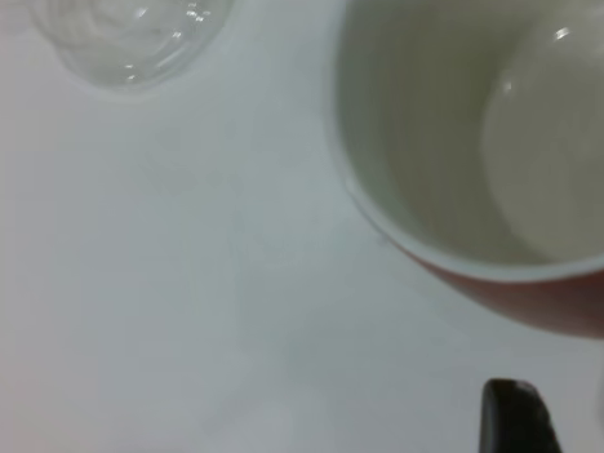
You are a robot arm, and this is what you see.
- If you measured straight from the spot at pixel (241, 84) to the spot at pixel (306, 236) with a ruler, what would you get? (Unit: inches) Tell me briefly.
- The spot at pixel (241, 84) and the spot at pixel (306, 236) are 2.0 inches apart.
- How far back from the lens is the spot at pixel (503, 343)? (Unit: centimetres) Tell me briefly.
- From the viewpoint of this photo, the spot at pixel (503, 343) is 17.3 centimetres away.
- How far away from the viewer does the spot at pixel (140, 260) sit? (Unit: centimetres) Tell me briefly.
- From the viewpoint of this photo, the spot at pixel (140, 260) is 23.8 centimetres away.
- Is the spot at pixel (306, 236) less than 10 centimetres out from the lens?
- nope
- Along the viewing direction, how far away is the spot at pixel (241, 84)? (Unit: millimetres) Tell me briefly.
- The spot at pixel (241, 84) is at a depth of 226 millimetres.
